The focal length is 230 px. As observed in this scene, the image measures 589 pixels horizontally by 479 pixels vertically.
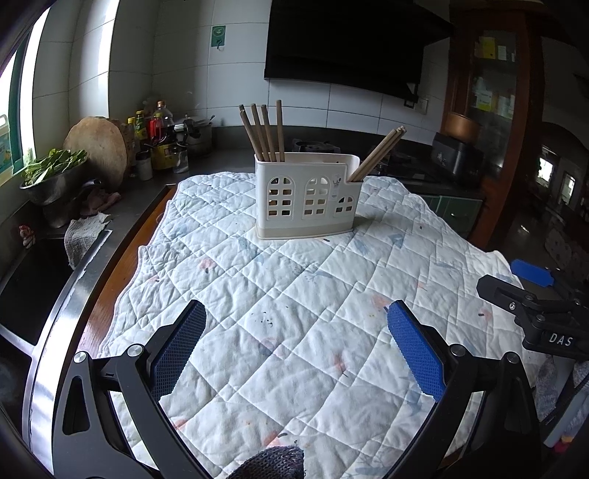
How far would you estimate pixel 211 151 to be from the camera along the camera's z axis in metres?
1.024

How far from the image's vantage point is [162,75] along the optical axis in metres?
0.805

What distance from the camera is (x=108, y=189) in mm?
570

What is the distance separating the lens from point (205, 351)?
21.9 centimetres

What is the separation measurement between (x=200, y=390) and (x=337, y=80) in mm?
1273

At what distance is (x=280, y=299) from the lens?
0.967ft

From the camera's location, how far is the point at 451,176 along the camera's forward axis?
969 mm

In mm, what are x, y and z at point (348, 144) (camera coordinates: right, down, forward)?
(296, -538, 1204)

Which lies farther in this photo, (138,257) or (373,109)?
(373,109)

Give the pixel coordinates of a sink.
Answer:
(33, 280)

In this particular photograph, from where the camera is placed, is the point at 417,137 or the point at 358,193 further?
the point at 417,137

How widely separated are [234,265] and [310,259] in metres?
0.123

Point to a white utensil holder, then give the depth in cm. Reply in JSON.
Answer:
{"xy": [306, 195], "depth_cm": 37.2}

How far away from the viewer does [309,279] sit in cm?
32.8

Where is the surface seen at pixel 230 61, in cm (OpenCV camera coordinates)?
(-33.9, -89.4, 85.9)

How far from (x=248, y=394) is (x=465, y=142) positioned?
1.343 metres

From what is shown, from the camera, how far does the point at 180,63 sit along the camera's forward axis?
31.30 inches

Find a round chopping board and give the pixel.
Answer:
(99, 147)

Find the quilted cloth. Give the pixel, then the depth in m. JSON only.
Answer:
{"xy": [295, 295], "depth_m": 0.302}

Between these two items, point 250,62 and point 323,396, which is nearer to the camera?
point 323,396

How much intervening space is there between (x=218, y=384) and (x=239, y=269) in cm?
18.0
